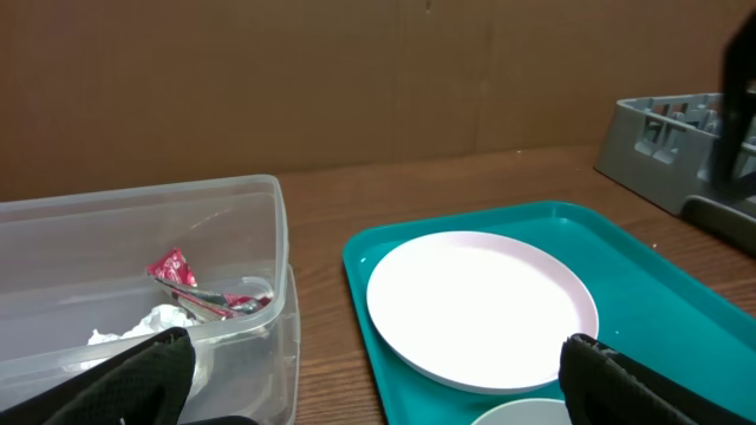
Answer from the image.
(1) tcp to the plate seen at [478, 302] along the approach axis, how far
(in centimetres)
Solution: 19.9 cm
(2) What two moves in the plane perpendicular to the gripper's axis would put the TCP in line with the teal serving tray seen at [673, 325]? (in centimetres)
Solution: 24.7 cm right and 15.1 cm down
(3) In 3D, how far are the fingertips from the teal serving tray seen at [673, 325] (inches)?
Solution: 13.3 in
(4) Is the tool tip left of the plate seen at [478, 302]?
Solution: yep
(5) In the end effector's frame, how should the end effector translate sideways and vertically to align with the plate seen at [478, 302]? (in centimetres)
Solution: 8.9 cm right and 14.7 cm down
